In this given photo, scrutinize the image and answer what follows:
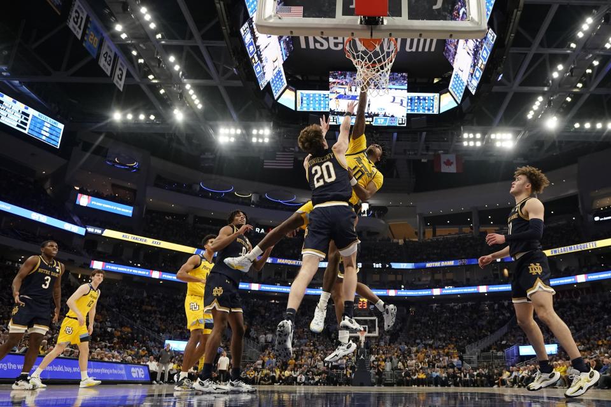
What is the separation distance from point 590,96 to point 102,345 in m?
26.9

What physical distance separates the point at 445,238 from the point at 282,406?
38619 millimetres

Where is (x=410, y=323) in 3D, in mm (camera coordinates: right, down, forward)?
(8488, 9668, 36844)

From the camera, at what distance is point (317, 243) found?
174 inches

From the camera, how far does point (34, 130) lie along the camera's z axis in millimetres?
24703

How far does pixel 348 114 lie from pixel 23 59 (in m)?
22.5

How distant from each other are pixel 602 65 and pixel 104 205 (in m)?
30.1

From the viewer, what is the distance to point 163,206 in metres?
38.2

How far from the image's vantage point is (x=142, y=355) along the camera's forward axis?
2069cm

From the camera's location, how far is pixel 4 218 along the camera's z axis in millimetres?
27547

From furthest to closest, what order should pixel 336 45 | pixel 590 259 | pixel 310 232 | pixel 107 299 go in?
1. pixel 590 259
2. pixel 107 299
3. pixel 336 45
4. pixel 310 232

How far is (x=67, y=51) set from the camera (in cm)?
1905

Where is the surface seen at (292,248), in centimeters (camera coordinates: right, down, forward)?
(-117, 401, 4084)

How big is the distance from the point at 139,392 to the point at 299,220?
3608mm

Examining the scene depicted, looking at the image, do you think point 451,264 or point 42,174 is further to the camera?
point 451,264

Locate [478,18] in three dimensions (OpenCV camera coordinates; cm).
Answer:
(212, -228, 562)

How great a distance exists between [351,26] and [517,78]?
48.8 feet

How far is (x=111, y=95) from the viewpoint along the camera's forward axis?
26016 millimetres

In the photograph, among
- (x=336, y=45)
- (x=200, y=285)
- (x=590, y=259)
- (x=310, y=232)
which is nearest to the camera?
(x=310, y=232)

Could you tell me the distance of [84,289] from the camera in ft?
27.3

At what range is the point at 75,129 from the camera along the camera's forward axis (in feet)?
85.3

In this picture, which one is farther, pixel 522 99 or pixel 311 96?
pixel 522 99

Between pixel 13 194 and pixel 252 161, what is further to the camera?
pixel 252 161
